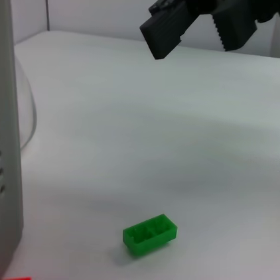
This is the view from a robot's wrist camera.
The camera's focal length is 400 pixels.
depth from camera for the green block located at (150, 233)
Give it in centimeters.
25.2 cm or so.

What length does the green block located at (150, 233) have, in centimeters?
It measures roughly 3.4 cm.

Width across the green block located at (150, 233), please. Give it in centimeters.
That'd be about 1.9 cm.

